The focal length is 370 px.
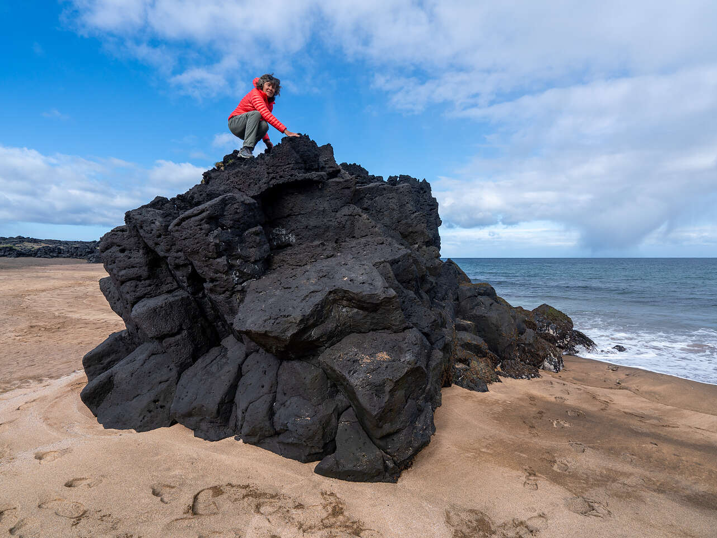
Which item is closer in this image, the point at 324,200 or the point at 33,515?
the point at 33,515

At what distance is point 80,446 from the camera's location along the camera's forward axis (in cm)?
430

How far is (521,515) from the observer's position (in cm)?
323

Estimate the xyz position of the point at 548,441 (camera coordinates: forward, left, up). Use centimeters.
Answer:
(457, -241, -218)

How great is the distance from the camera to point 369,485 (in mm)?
3580

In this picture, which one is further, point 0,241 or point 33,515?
point 0,241

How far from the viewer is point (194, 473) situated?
12.4 feet

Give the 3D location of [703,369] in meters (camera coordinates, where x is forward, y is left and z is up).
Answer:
(8.82, -8.63, -2.49)

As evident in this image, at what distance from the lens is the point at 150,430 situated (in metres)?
4.65

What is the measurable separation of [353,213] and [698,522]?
521 centimetres

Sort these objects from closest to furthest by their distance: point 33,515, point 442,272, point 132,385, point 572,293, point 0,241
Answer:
1. point 33,515
2. point 132,385
3. point 442,272
4. point 572,293
5. point 0,241

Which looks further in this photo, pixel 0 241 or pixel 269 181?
pixel 0 241

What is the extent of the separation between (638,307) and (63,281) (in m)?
31.3

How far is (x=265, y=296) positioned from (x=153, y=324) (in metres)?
1.70

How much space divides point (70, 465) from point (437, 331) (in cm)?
438

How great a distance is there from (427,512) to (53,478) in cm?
360

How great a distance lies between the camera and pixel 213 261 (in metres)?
4.79

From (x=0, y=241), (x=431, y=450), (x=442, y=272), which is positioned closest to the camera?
(x=431, y=450)

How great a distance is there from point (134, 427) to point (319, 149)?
455 centimetres

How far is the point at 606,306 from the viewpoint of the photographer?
19864mm

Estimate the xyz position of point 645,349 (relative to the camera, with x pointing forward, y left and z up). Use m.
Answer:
(10.74, -8.68, -2.42)

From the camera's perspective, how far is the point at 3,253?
3629 cm

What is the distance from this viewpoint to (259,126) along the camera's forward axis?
19.8 ft
